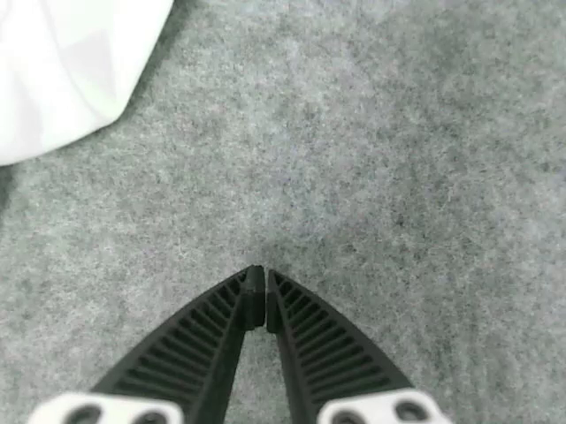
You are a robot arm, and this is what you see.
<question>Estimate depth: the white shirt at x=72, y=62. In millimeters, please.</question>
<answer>143 mm</answer>
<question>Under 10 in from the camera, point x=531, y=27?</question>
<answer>yes</answer>
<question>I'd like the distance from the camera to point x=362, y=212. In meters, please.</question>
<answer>0.139 m</answer>
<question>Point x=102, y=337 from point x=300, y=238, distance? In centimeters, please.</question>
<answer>7.4 cm</answer>
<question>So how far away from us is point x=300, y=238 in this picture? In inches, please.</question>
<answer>5.4 in</answer>
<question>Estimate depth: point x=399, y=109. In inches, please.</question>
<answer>5.7 in</answer>
